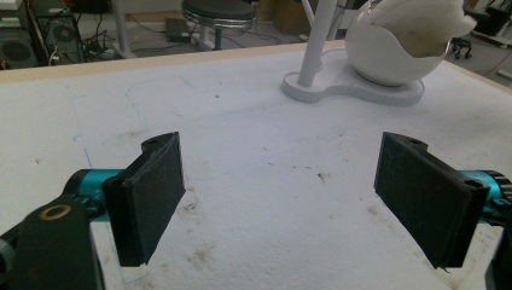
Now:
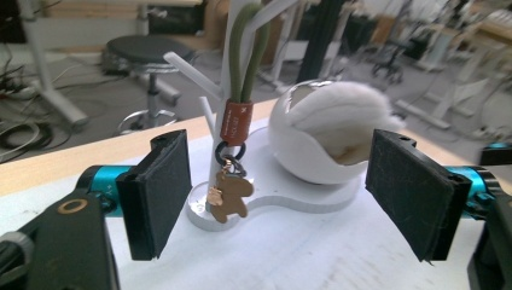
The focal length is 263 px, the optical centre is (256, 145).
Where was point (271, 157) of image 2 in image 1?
[346, 65]
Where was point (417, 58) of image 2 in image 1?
[491, 34]
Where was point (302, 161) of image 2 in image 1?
[377, 56]
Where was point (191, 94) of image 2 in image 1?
hidden
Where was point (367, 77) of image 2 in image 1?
hidden
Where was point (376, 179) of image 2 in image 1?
on the gripper
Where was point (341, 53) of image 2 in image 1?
hidden
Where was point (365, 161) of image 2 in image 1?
[434, 56]
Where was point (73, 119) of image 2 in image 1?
hidden
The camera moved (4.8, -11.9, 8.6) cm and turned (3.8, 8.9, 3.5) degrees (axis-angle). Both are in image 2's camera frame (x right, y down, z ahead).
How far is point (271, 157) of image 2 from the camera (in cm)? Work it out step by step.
Same point in image 1: (346, 65)
Lens distortion: small
Corrected for the turn = (346, 65) rotated by (-3.8, -8.9, -3.5) degrees = (297, 83)
Disparity in y = 83 - 157 = -74 px
Pixels from centre = 83 - 145 = -62 px
Depth = (focal length · move down - pixels from centre · move ahead) / disparity = (263 · (-11.9) - (-62) · 8.6) / (-74) = (-3129.7 - (-533.2)) / (-74) = -2596.5 / (-74) = 35.1 cm
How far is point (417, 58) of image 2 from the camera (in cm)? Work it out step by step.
Same point in image 1: (491, 34)
Lens distortion: small
Corrected for the turn = (491, 34) rotated by (-3.8, -8.9, -3.5) degrees = (416, 54)
Disparity in y = 54 - 58 = -4 px, too small to triangulate
Depth ≈ 373.6 cm
